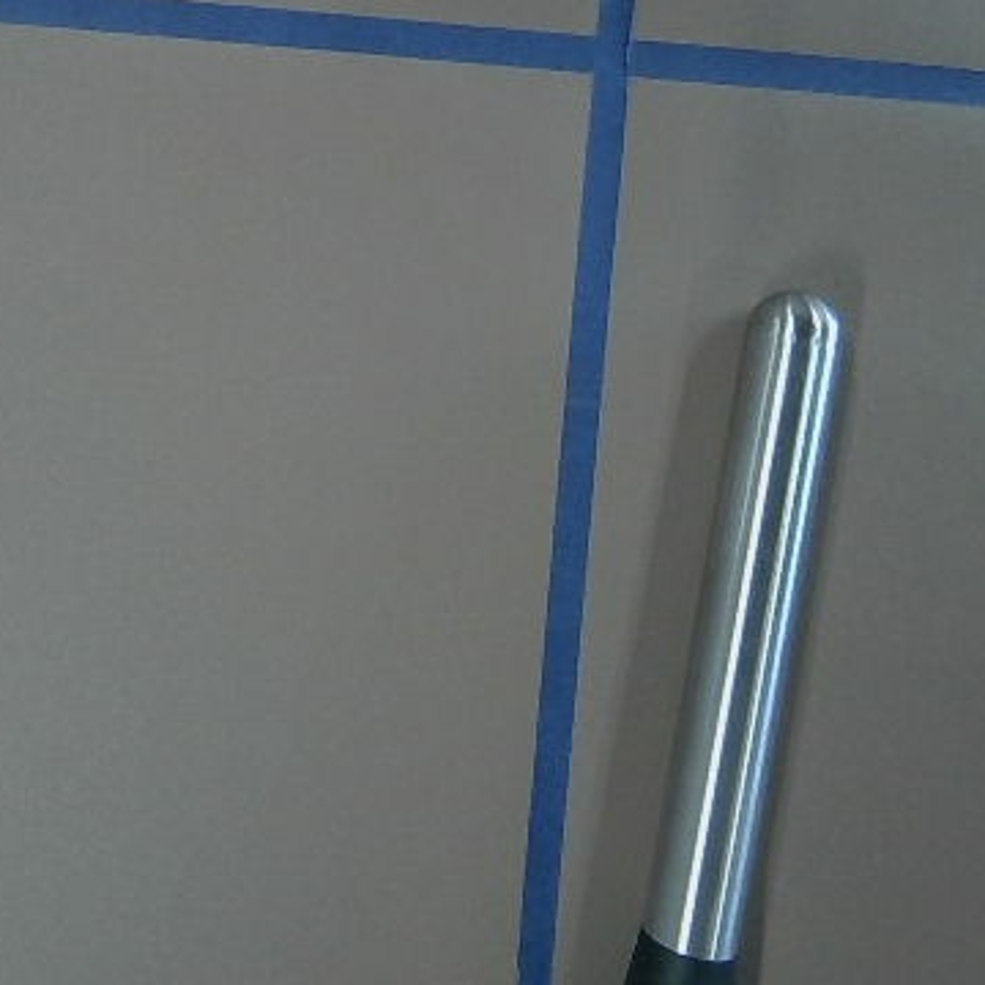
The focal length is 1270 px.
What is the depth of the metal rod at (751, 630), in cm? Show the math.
Physical span ≈ 2.5 cm
Endpoints: (699, 621), (796, 638)
Span in pixels = √((796 - 699)² + (638 - 621)²) = 98 px
Depth = focal length · physical span / span in pixels = 1270 · 2.5 / 98 = 32.4 cm
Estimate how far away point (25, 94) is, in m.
0.335
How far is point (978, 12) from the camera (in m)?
0.341
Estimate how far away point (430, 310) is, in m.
0.341
